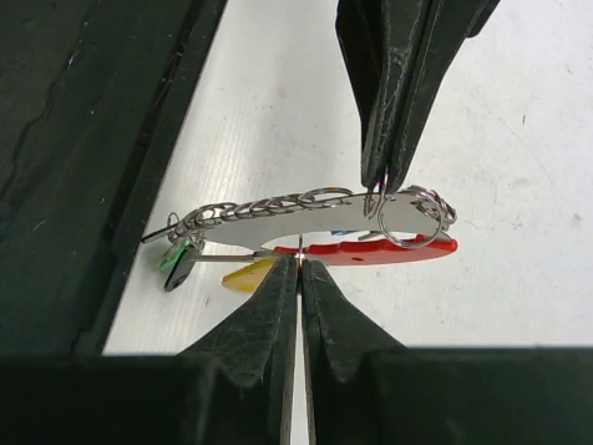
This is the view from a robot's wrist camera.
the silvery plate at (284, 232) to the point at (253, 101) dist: 21.3 cm.
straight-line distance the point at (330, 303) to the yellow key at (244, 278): 23.3 cm.
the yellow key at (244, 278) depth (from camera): 33.4 cm.
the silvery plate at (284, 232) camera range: 21.7 cm.
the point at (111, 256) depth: 33.6 cm.
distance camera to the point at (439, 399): 3.2 cm.
